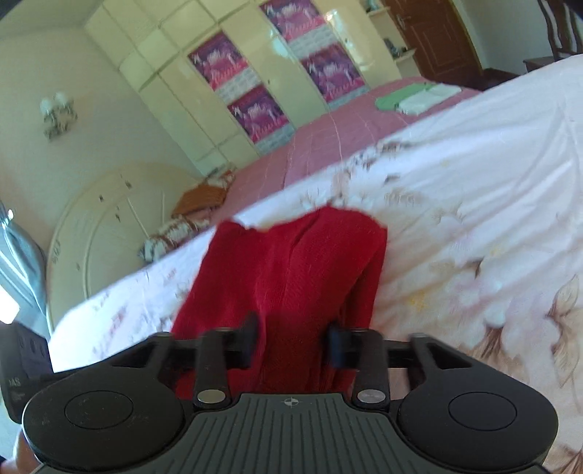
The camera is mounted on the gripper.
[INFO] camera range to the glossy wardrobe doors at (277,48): 171.1 centimeters.
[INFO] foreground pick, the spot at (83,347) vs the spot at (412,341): The spot at (412,341).
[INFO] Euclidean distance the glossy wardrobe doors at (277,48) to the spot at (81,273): 206.4 centimeters.
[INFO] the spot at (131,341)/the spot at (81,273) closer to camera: The spot at (131,341).
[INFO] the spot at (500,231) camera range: 14.8 centimeters.
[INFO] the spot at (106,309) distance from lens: 52.4 centimeters.
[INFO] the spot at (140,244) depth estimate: 143.6 centimeters.
